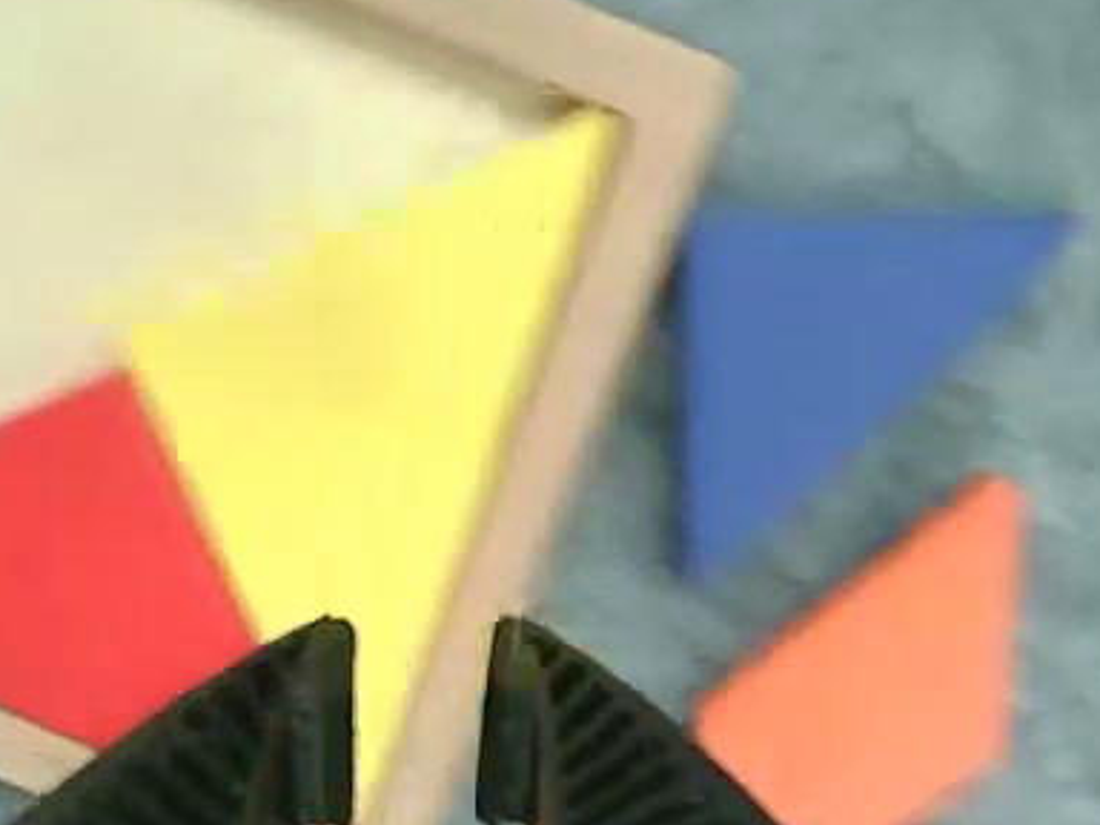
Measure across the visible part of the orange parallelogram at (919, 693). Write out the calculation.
Actual span: about 2.9 cm
Edges: (837, 588), (983, 775)
Span in the image = sqrt((983 - 837)^2 + (775 - 588)^2) = 237 px
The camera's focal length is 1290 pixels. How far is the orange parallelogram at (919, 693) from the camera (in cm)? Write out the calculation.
Depth = focal length * actual span / span in the image = 1290 * 2.9 / 237 = 15.8 cm
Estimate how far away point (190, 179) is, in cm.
16.9
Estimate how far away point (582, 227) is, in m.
0.159
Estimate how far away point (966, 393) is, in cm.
16.4
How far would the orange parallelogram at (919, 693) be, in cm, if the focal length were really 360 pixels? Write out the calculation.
Depth = focal length * actual span / span in the image = 360 * 2.9 / 237 = 4.4 cm
